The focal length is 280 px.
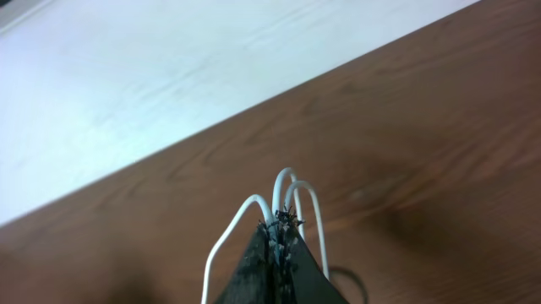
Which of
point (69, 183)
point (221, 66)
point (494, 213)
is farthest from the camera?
point (69, 183)

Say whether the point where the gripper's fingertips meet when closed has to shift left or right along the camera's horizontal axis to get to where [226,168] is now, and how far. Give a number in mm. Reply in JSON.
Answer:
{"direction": "left", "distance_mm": 84}

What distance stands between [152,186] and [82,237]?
193mm

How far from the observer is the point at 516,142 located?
0.372m

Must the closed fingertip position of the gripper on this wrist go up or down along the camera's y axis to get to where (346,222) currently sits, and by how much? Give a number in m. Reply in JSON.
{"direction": "down", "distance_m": 0.070}

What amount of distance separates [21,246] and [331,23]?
0.902 metres

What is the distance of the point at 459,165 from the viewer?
1.257ft

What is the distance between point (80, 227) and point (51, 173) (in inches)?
6.65

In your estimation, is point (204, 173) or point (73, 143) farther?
point (73, 143)

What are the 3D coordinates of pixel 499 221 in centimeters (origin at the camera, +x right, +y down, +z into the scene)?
(27.7, 8.5, 32.6)

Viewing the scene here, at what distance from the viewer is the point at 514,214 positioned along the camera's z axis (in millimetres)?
324

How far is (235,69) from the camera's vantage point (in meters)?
0.569

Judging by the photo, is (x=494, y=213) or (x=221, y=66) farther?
(x=221, y=66)

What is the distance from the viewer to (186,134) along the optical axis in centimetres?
66.7

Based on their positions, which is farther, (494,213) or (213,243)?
(213,243)

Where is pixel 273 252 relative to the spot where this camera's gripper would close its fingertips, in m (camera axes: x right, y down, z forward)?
(0.002, -0.005, -0.016)

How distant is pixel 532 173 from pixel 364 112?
0.248 meters

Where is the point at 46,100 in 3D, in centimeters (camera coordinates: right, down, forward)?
(-44.5, -10.0, 54.5)

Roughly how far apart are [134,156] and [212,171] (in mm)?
248

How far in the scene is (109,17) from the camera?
18.13 inches

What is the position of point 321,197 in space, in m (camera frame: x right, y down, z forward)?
(0.086, 0.074, 0.439)

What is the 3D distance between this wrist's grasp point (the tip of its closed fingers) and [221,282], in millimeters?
372

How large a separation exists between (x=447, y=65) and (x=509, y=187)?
25.8 cm

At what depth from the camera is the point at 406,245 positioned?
0.350 meters

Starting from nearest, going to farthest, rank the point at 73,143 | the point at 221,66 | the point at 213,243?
the point at 213,243 < the point at 221,66 < the point at 73,143

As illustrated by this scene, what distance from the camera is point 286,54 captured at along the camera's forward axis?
22.26 inches

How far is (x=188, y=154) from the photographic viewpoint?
0.641m
